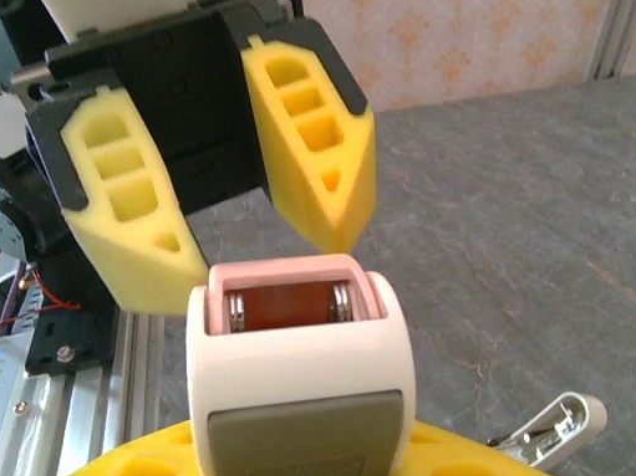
the stapler @ (299, 374) distance to camera: 6 cm
which nearer pixel (228, 136) vs pixel (631, 169): Pixel (228, 136)
depth to pixel (5, 465): 33 cm
pixel (249, 168) distance from viewpoint: 18 cm
